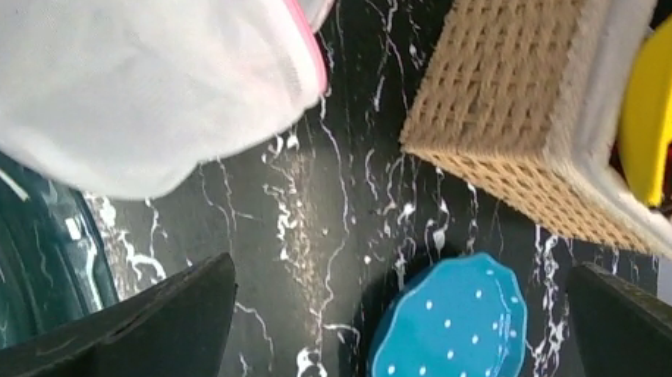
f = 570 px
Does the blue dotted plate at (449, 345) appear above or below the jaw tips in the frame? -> Below.
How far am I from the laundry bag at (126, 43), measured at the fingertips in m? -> 0.166 meters.
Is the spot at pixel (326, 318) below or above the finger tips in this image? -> Below.
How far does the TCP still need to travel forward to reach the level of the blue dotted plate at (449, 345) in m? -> 0.156 meters.
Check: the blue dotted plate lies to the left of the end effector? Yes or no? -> No.
